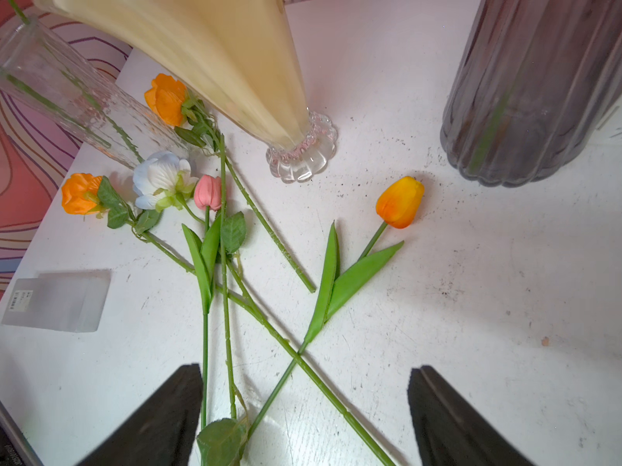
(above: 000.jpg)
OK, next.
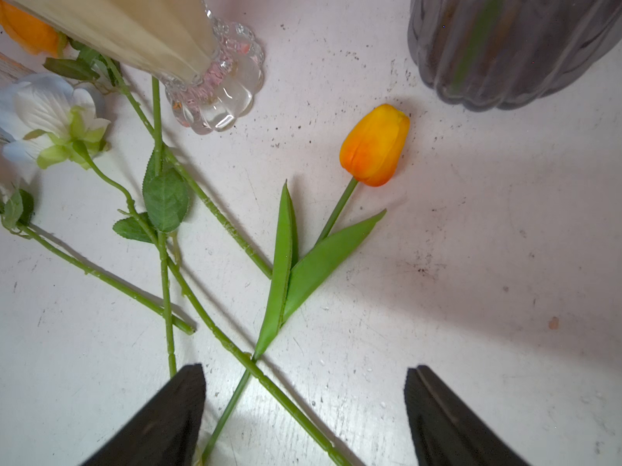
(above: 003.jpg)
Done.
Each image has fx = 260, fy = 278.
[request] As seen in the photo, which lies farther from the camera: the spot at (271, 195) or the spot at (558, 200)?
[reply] The spot at (271, 195).
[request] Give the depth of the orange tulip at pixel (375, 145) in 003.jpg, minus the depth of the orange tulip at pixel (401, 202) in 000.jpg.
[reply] -8.2 centimeters.
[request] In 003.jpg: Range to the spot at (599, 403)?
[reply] 13.4 centimeters.
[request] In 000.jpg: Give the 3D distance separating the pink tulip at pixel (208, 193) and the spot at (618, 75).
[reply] 35.5 centimeters.
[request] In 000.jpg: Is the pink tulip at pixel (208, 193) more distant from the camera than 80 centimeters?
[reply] No.
